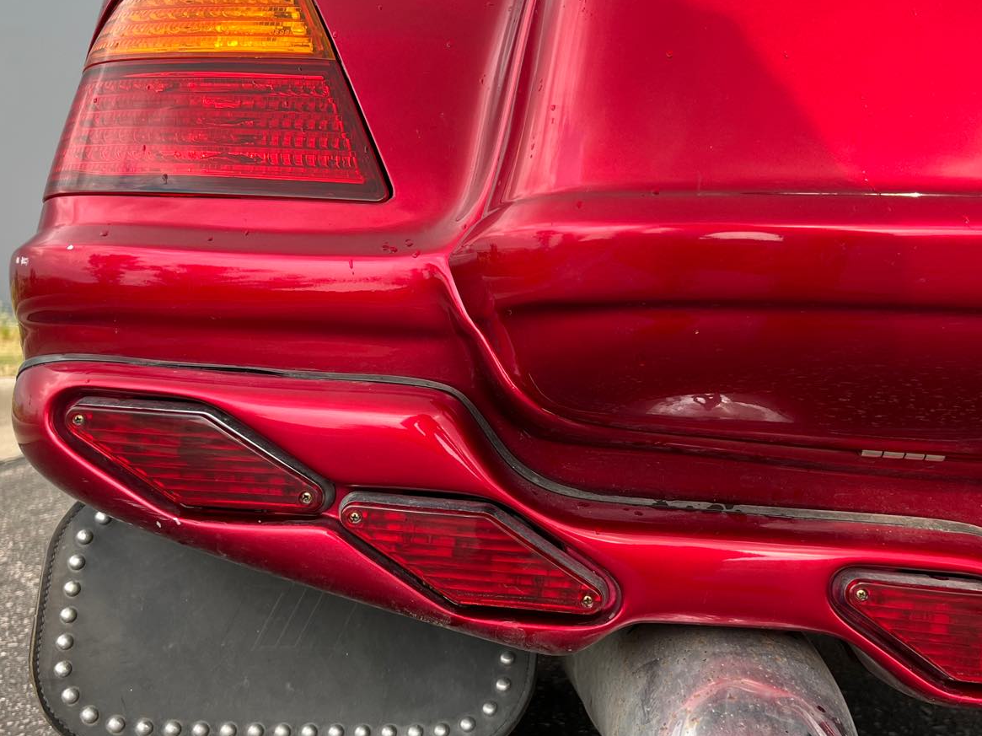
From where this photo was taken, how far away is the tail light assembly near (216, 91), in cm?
68.0
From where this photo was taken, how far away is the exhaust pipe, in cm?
60.9
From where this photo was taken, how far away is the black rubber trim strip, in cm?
67.5
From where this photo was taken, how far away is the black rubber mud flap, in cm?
75.9
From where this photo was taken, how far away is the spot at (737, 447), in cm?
66.1
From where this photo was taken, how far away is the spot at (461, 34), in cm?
69.5
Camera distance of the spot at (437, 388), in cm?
65.6
